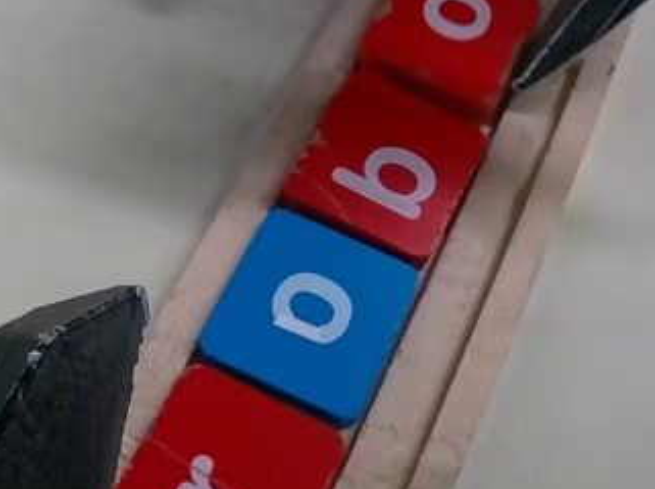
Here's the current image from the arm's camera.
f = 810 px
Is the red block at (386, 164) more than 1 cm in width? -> Yes.
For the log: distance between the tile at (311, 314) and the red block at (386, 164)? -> 3.4 cm.
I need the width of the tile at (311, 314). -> 3.0 cm.
